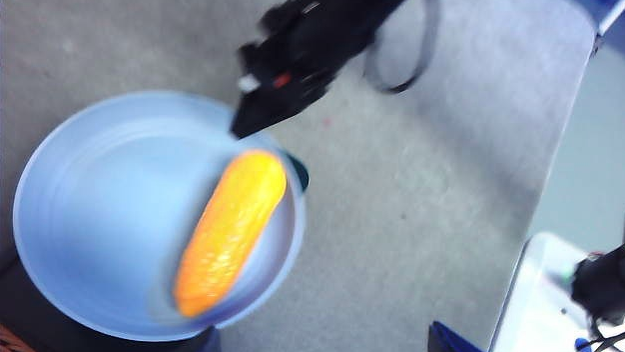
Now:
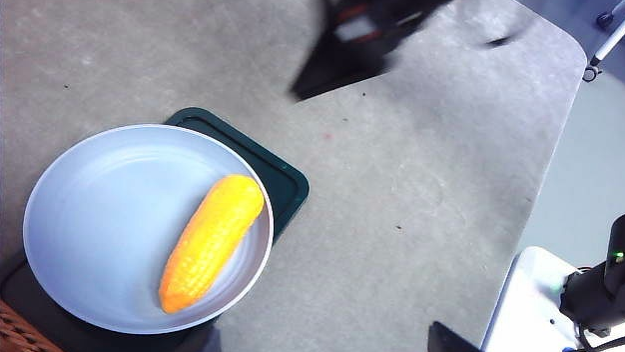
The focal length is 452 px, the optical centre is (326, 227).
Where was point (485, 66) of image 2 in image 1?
[490, 41]
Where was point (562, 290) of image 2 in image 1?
[573, 278]
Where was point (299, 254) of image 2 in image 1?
[300, 248]
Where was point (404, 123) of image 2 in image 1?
[407, 105]
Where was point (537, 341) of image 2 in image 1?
[549, 332]
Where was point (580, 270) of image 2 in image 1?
[591, 257]
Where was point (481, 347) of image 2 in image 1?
[491, 341]
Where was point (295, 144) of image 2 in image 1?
[292, 131]
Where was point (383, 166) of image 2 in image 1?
[386, 152]
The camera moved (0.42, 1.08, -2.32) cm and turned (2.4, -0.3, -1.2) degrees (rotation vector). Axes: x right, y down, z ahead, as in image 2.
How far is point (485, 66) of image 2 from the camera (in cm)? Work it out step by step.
Match in image 1: (490, 41)
Lens distortion: small
Without the rotation = (490, 41) rotated by (-2.4, 0.3, 1.2) degrees = (494, 66)
Shift in x = 494 - 485 = 9 px, too small to triangulate
Depth by eye ≈ 66.2 cm
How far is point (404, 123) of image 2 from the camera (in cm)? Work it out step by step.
Match in image 1: (407, 105)
Lens distortion: small
Without the rotation = (407, 105) rotated by (-2.4, 0.3, 1.2) degrees = (411, 127)
Shift in x = 411 - 404 = 7 px, too small to triangulate
Depth by eye ≈ 56.9 cm
